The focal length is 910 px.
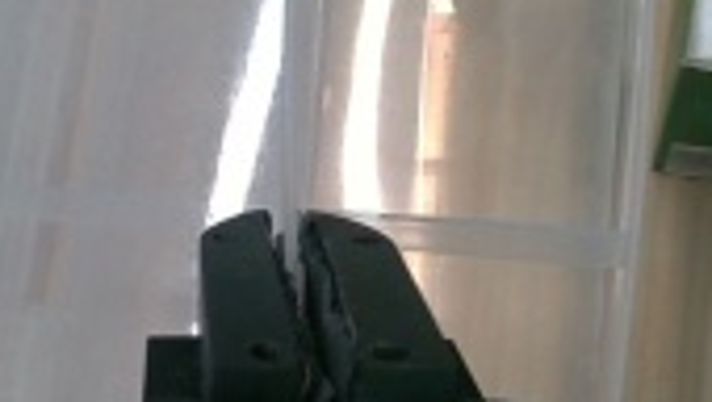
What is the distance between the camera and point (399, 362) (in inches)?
3.19

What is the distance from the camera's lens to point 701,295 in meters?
0.296

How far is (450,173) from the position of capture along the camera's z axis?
31.5 cm

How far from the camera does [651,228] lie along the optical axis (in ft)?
0.992
